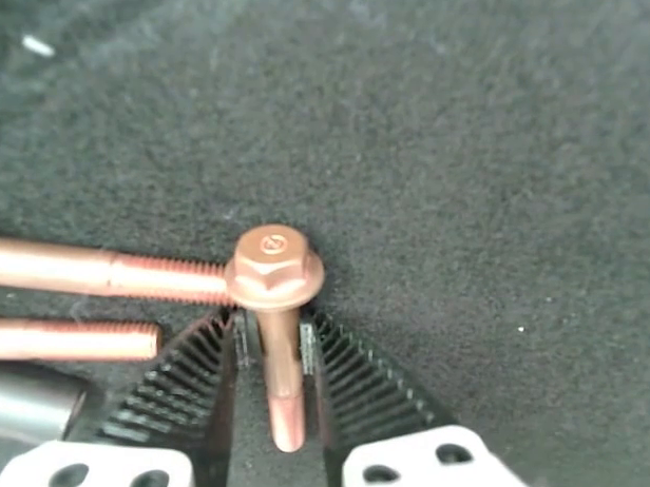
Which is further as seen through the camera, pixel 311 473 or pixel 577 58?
pixel 311 473

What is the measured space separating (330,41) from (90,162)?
0.060 m

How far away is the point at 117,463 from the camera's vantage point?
0.230ft

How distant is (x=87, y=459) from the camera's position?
7.1 centimetres

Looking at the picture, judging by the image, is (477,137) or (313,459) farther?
(313,459)

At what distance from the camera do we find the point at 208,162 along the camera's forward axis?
0.108 m

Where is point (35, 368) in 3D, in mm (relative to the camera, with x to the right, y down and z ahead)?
(-79, 34, 130)

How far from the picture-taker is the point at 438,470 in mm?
73

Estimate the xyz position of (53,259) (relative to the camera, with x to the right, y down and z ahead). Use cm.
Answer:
(-6.2, 0.4, 10.9)

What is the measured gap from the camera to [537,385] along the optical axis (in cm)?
15.2

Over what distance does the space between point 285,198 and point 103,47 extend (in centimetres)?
4.8

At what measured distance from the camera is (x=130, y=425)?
0.081 m

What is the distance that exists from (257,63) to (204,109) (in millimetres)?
15

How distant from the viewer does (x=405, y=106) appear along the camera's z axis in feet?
0.330

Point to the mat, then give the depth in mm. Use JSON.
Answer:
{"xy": [463, 153], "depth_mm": 106}

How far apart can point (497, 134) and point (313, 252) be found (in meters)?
0.051

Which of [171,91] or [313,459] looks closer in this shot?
[171,91]

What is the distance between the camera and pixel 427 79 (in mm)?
97
